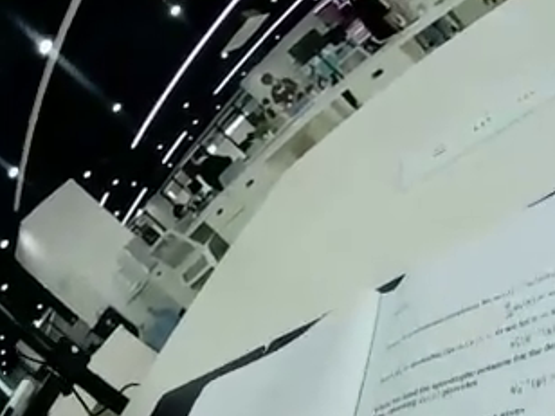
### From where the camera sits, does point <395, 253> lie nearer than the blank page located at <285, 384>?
no

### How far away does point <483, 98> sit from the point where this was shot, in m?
0.301 m

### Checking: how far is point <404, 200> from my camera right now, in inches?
10.6 in

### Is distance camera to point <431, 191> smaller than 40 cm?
yes

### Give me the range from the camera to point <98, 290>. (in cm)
386.9 cm

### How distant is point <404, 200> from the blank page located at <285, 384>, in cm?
15.7 cm

